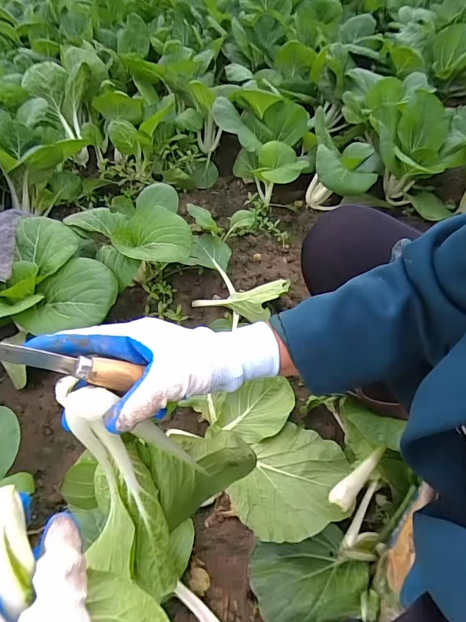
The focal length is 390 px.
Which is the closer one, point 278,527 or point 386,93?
point 278,527

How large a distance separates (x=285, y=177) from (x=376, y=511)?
773 millimetres

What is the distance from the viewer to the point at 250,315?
0.856 m

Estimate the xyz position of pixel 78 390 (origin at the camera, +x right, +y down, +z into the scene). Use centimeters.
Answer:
(-11.9, 6.1, 31.0)

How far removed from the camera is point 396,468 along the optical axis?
24.98 inches

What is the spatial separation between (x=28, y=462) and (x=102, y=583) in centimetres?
57.8

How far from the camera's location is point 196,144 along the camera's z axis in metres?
1.260

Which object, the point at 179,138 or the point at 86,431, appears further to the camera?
the point at 179,138

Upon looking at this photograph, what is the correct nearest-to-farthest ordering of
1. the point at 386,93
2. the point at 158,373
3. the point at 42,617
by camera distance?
1. the point at 42,617
2. the point at 158,373
3. the point at 386,93

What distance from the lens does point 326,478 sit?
2.080 ft

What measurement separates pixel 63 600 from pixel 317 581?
1.519 feet

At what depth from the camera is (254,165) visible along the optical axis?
112.0 centimetres

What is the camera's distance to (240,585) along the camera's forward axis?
1.928 feet

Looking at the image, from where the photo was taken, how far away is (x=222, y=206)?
1.160 m

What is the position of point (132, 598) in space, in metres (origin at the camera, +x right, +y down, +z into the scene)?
(-0.061, 0.176, 0.250)

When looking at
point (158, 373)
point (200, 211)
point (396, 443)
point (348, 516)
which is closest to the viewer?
point (158, 373)

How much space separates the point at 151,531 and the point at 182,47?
1517mm

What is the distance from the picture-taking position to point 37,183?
1110 millimetres

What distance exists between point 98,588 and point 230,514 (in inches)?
17.30

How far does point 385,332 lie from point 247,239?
0.742 metres

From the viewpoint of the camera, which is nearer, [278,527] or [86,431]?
[86,431]

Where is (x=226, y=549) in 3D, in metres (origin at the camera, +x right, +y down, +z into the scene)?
(-0.010, 0.365, 0.617)

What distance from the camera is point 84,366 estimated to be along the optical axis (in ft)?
1.018
